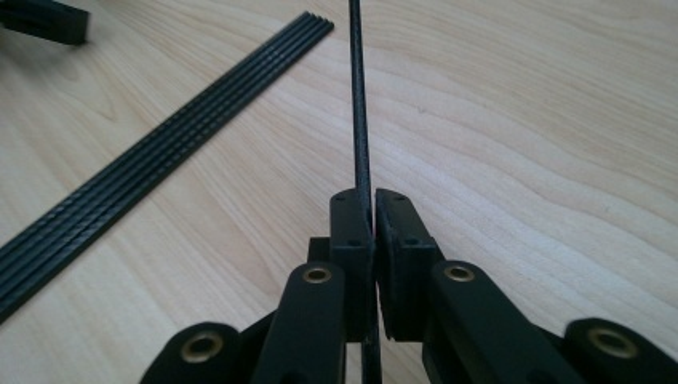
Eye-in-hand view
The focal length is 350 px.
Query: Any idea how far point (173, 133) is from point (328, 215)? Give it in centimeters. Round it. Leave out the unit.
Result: 10
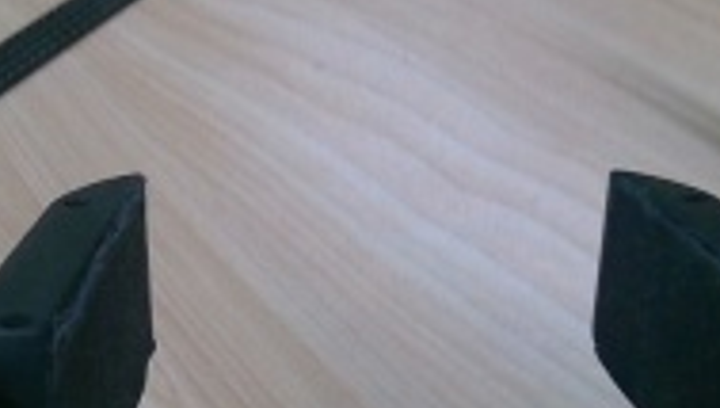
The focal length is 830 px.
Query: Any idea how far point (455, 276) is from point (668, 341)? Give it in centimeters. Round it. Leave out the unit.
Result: 16
